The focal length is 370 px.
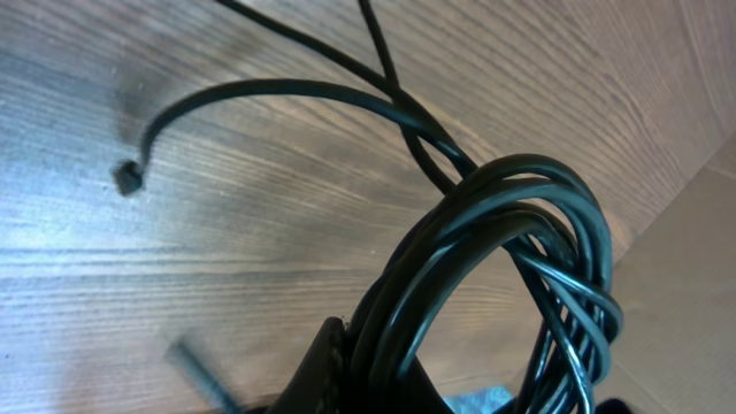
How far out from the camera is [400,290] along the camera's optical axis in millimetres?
78

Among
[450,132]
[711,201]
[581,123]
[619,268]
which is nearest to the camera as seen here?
[450,132]

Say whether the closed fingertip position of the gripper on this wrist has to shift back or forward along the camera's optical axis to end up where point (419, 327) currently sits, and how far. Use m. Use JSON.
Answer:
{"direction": "back", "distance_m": 0.020}

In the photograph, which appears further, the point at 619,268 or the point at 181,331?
the point at 619,268

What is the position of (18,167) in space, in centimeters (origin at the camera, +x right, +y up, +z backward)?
(-17.6, 2.0, -18.6)

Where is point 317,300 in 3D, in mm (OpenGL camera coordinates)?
(-49, -88, -355)

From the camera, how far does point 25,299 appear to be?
0.22 metres

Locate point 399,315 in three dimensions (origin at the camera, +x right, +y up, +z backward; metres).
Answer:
(0.006, -0.022, -0.076)

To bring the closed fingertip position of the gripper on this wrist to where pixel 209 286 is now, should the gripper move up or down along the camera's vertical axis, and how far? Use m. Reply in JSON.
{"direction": "down", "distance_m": 0.027}

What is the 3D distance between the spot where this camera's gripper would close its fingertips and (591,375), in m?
0.08

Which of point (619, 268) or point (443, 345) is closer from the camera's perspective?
point (443, 345)

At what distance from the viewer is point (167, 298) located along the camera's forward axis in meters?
0.27

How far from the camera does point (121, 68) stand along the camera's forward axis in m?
0.18

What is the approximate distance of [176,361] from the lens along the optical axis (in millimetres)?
312

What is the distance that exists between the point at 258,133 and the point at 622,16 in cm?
34.7

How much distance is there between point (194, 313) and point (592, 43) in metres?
0.42

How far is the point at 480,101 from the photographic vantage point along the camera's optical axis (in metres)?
0.31

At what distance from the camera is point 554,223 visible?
0.10 m

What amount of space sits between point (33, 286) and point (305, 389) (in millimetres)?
251

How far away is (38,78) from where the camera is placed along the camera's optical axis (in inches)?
6.75

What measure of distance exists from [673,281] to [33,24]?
2.894 feet

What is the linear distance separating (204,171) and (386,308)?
194 millimetres

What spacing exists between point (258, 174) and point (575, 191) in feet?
0.66

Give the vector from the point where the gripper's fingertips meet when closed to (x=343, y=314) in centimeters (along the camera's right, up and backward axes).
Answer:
(-2.6, -7.7, -29.3)

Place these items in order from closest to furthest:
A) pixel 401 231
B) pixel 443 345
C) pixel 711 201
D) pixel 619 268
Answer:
pixel 401 231 → pixel 443 345 → pixel 711 201 → pixel 619 268

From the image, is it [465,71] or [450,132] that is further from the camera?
[450,132]

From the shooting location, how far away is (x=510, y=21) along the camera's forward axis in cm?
28.3
